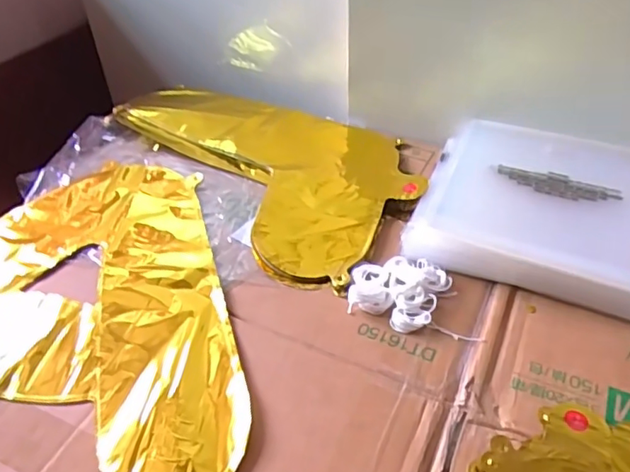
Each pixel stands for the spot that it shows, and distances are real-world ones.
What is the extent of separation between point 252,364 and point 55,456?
5.83 inches

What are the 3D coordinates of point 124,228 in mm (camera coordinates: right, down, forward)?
(-189, -7, 565)

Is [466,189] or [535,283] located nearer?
[535,283]

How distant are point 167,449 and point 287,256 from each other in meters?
0.202

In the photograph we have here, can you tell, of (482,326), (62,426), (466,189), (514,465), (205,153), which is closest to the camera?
(514,465)

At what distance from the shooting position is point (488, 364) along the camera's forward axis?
0.438 meters

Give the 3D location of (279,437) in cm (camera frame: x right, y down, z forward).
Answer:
(-2.4, 14.0, 39.4)

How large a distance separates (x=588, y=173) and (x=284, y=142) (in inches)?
13.40

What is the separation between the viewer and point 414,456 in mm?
383

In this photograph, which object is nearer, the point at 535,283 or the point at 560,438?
the point at 560,438

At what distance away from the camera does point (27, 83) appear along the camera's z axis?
1.057 meters

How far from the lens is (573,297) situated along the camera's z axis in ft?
1.557

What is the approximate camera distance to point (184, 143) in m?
0.691

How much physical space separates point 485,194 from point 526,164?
7.9 cm

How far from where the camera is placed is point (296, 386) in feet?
1.399

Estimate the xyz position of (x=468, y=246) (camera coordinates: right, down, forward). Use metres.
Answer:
(0.134, 0.009, 0.494)

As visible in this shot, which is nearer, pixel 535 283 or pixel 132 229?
pixel 535 283

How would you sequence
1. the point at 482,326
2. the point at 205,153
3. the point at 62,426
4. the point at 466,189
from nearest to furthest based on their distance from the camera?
the point at 62,426 < the point at 482,326 < the point at 466,189 < the point at 205,153

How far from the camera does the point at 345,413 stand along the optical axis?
16.12 inches

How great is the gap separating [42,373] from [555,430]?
1.253 ft

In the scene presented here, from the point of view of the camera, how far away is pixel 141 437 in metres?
0.397

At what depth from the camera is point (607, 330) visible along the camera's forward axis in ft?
1.497

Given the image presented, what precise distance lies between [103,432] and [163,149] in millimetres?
379
